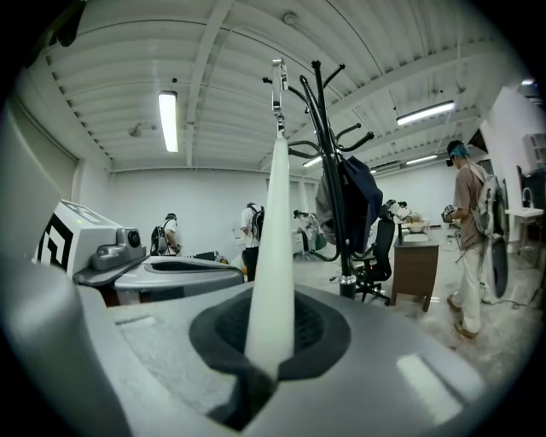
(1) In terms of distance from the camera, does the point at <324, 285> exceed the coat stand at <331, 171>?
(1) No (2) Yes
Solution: 2
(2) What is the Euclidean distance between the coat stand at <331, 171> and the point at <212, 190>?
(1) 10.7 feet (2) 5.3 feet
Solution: 1
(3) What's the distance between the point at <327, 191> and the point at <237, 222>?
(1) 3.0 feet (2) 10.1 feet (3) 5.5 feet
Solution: 2
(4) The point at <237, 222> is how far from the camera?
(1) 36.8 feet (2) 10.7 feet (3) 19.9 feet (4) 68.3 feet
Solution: 2
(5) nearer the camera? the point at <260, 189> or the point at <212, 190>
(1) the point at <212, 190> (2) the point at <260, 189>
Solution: 1
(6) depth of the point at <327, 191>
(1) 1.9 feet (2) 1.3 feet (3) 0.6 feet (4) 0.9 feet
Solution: 2
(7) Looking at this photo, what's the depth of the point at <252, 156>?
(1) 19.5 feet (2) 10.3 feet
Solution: 2
